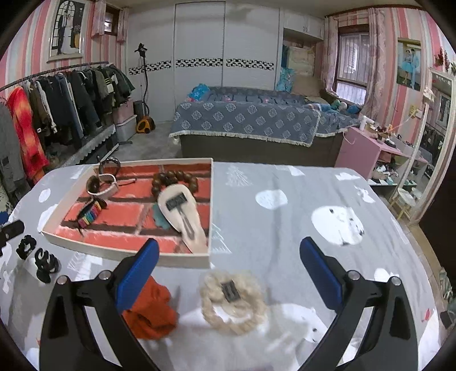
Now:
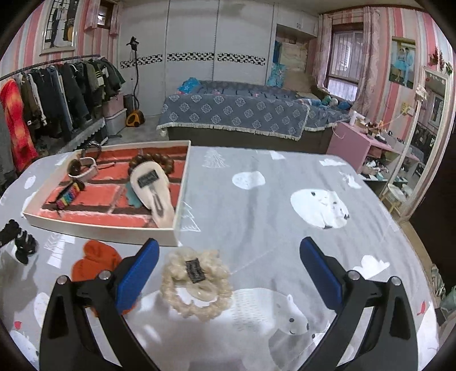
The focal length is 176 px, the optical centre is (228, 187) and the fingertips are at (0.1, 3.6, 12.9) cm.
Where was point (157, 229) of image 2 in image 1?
[192, 254]
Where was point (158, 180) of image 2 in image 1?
[186, 202]
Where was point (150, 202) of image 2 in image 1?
[180, 225]
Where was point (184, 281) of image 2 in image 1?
[220, 301]
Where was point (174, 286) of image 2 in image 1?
[212, 307]
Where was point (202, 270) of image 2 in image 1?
[237, 291]
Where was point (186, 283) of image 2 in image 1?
[222, 303]
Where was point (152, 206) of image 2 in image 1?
[182, 229]
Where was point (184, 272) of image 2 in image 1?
[221, 294]
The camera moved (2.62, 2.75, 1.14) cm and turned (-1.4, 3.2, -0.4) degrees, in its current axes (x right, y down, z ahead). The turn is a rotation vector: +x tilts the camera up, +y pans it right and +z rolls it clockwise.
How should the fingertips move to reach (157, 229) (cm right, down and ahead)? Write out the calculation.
Match in image 1: (192, 254)
Lens distortion: too large to triangulate
Depth ≈ 17.9 cm
Right of the camera ≈ -7.8 cm
Down from the camera ≈ 4.6 cm
From the fingertips = (right, down, depth) − fingertips = (-7.8, 4.6, 17.9) − (0.1, 3.6, 12.9) = (-7.9, 1.0, 5.0) cm
Is that point where the fingertips would close? no
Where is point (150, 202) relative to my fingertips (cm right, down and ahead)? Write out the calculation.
Match in image 1: (180, 225)
Lens distortion: too large to triangulate
Depth ≈ 23.5 cm
Right of the camera ≈ -11.1 cm
Down from the camera ≈ 2.2 cm
From the fingertips = (right, down, depth) − fingertips = (-11.1, 2.2, 23.5) − (0.1, 3.6, 12.9) = (-11.2, -1.4, 10.6) cm
Is that point where the fingertips would close? no
